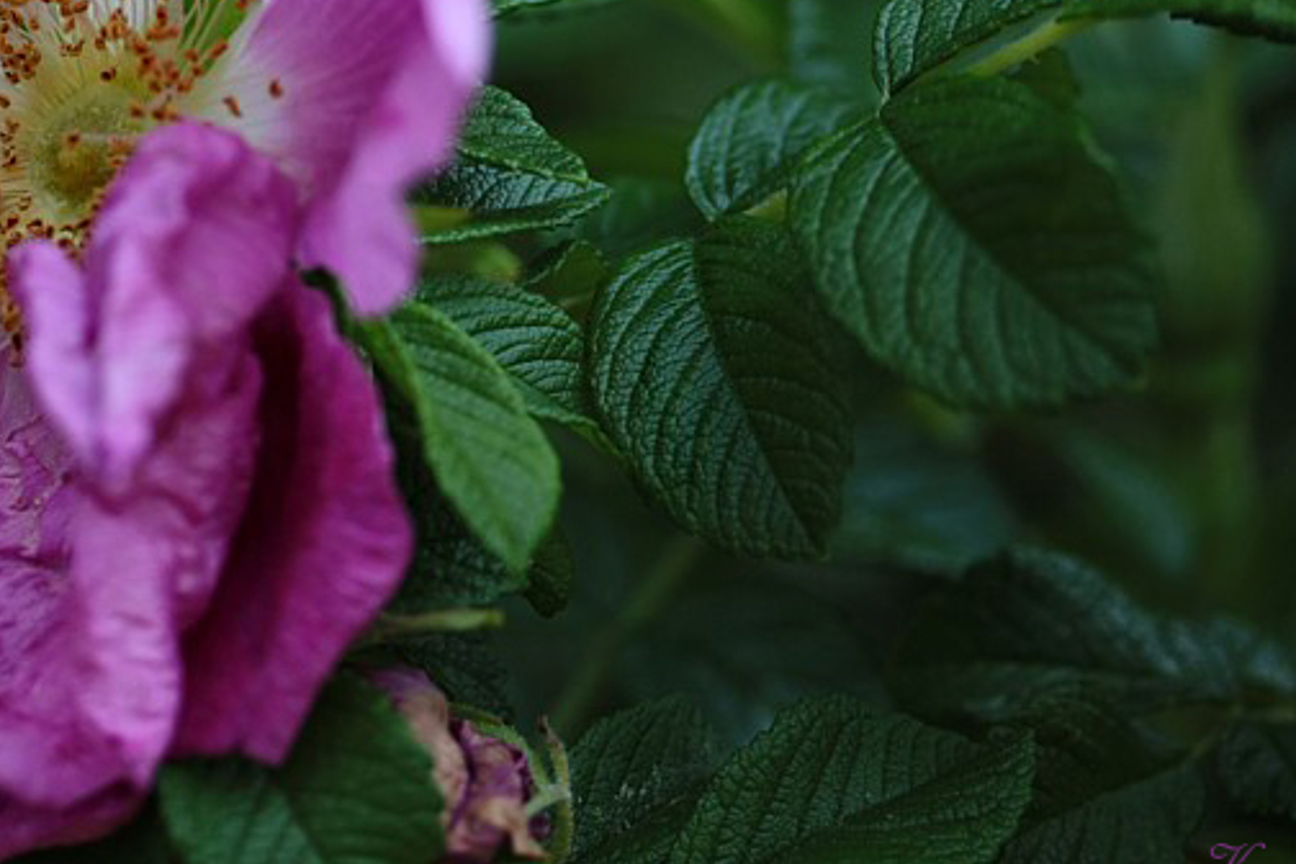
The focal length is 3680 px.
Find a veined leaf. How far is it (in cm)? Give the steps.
Pixel: (978, 248)
Opposite edges: (831, 147), (1145, 361)
Apparent size = √((1145 - 831)² + (361 - 147)²) = 380 px
Real size ≈ 1.8 cm
Depth = focal length × real size / apparent size = 3680 × 1.8 / 380 = 17.4 cm
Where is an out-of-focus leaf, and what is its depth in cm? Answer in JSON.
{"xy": [1068, 649], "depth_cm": 21.4}
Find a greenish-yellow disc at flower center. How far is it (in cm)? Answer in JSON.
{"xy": [42, 101], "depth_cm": 21.3}
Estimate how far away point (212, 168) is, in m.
0.17
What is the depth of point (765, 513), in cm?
18.5
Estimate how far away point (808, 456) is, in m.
0.19
